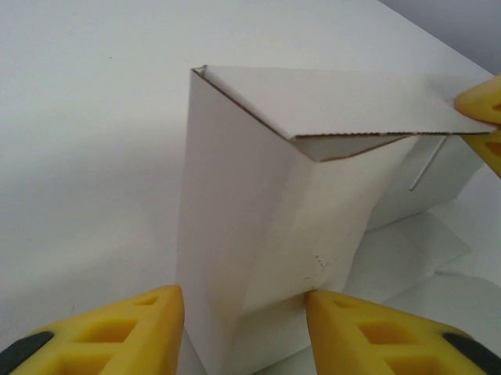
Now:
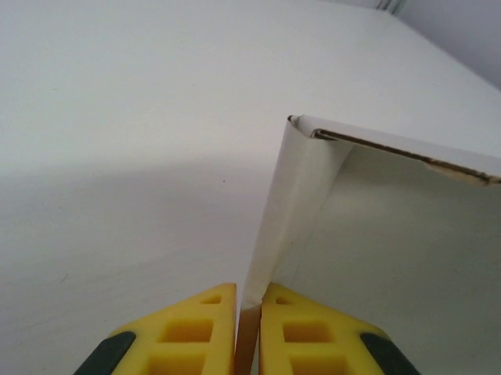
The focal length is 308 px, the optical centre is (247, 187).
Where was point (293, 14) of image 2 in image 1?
out of view
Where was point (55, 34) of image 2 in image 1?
out of view
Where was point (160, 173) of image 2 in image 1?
[113, 176]
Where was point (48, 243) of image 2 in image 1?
[28, 288]
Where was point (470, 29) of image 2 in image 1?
out of view
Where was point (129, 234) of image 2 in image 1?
[110, 249]
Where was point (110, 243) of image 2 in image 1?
[95, 264]
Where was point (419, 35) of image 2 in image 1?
out of view
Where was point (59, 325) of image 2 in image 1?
hidden
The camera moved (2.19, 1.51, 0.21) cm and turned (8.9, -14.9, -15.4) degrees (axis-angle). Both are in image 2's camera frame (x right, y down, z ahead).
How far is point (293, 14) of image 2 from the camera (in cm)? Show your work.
In image 1: out of view, so can't triangulate
Estimated depth ≈ 42.5 cm
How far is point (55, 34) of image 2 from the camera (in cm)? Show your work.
In image 1: out of view, so can't triangulate
Estimated depth ≈ 22.6 cm
